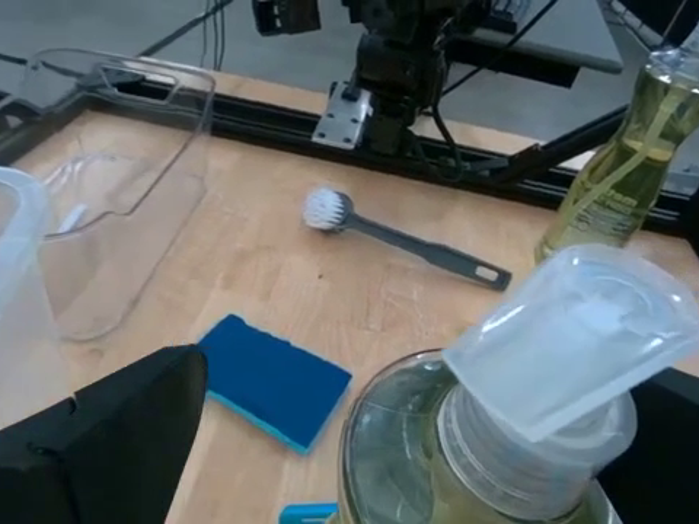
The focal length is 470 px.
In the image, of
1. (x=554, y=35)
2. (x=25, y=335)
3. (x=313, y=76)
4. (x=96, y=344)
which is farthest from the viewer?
(x=313, y=76)

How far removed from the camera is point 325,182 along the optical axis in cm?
51.7

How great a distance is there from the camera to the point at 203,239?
0.422 metres

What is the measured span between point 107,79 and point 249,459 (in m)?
0.509

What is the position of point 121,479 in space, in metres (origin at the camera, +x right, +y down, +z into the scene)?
(-0.035, 0.033, 0.070)

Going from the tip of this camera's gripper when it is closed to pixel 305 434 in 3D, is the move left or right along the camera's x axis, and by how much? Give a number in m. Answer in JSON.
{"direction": "left", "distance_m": 0.033}

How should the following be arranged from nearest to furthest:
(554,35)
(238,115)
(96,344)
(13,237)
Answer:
1. (13,237)
2. (96,344)
3. (238,115)
4. (554,35)

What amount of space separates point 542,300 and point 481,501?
0.037 meters

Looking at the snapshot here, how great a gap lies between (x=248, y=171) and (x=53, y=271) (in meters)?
0.264

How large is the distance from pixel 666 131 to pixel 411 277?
0.742 feet

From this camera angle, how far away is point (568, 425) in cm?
7.6

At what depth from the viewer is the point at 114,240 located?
30.2 cm

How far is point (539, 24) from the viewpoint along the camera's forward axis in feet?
2.877

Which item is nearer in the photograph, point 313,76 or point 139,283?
point 139,283

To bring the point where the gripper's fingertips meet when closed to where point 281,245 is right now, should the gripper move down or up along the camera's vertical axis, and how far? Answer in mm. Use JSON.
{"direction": "up", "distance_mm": 35}

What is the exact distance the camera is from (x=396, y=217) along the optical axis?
489 mm

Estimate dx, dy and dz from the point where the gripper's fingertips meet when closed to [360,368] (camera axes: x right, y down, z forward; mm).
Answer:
(2, 58, 236)

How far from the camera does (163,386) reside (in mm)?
83

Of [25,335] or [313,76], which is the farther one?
[313,76]

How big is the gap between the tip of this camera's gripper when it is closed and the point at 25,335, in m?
0.196

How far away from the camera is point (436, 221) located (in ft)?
1.624

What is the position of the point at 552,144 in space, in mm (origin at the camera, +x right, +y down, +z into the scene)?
(215, -125, 511)

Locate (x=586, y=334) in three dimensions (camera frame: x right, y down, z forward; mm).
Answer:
(37, 11, 76)

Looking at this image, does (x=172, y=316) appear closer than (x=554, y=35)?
Yes

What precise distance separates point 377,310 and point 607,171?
229 mm

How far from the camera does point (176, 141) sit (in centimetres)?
53.0
